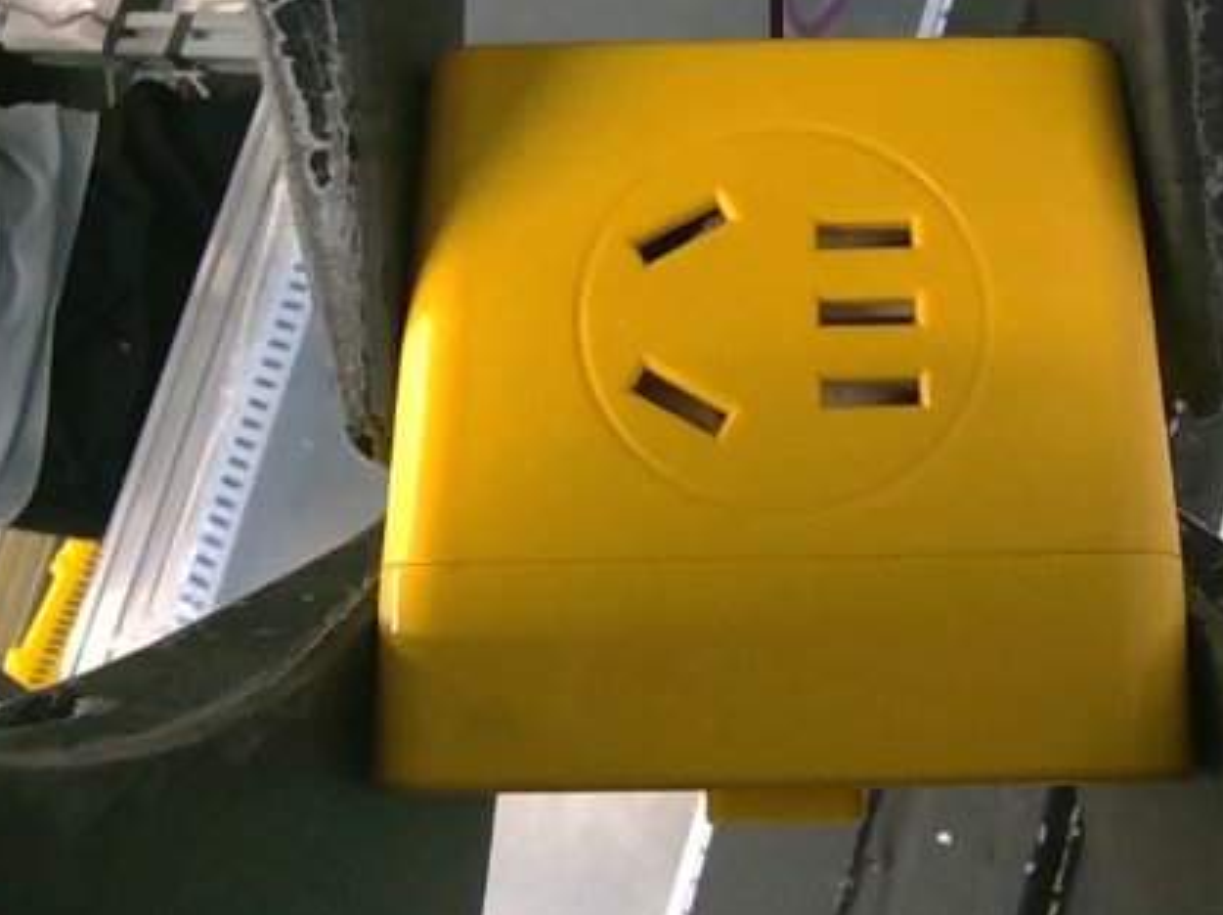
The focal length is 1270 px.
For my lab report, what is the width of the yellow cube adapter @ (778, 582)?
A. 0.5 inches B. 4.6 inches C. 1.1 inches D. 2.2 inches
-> D
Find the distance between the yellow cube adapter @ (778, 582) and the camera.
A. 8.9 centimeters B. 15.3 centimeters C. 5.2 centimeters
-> A
